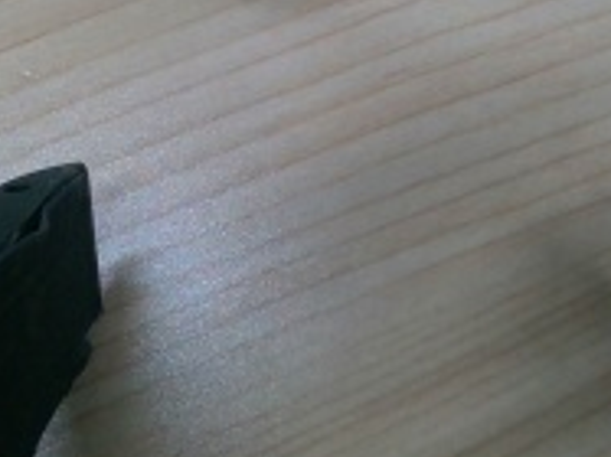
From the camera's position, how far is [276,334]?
0.341ft

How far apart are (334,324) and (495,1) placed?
2.69 inches

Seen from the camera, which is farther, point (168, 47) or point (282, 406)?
point (168, 47)

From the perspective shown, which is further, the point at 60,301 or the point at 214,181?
the point at 214,181

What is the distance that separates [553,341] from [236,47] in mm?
71

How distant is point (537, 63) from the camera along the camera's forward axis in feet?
0.405

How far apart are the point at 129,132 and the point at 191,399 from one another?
0.045 meters

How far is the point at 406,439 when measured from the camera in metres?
0.099

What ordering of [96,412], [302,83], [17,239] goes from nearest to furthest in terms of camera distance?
[17,239] → [96,412] → [302,83]

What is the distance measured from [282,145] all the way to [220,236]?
1.9 cm

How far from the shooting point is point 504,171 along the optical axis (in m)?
0.115

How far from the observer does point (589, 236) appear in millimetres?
111

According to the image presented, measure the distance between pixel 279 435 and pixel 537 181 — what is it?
2.23 inches

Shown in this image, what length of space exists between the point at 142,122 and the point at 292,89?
2.6cm

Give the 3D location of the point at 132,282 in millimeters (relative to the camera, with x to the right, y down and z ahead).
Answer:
(-26, 8, 107)

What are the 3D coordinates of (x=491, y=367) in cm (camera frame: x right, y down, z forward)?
(2.6, 1.9, 10.3)

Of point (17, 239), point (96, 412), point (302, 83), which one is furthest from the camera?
point (302, 83)

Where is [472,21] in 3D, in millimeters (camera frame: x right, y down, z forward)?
(30, -38, 127)

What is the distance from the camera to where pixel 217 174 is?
4.49 inches

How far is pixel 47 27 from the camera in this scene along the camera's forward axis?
0.125 meters

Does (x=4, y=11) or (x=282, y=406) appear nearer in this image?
(x=282, y=406)

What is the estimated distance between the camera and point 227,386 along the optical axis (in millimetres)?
101

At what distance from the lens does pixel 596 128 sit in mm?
119
